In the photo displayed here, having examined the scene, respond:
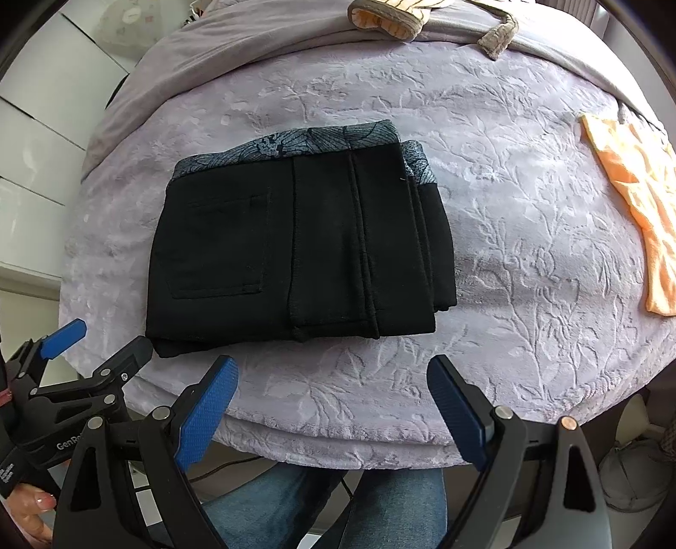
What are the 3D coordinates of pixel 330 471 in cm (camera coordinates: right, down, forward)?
(-1.1, 38.3, 40.4)

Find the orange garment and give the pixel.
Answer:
(635,197)

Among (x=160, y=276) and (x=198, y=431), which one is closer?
(x=198, y=431)

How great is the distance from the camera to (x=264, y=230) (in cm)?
21.9

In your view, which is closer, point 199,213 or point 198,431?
point 198,431

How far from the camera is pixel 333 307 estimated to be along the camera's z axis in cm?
18.1

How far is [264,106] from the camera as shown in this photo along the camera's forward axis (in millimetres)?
322

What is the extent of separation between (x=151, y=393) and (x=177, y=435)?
0.983 feet

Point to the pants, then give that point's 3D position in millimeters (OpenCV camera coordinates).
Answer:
(295, 248), at (-34, -21, 208)

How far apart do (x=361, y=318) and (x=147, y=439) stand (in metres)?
0.14

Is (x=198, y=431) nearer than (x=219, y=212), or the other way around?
(x=198, y=431)

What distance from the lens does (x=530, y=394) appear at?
7.17 inches

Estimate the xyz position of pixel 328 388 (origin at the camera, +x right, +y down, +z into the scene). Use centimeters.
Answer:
(-0.8, 10.2, 21.9)

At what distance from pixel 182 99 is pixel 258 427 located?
22.90 inches

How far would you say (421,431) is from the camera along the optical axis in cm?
18.1

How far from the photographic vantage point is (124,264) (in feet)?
1.06

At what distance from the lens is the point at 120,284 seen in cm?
31.5

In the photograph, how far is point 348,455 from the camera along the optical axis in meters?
0.20

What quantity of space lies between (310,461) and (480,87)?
1.693ft
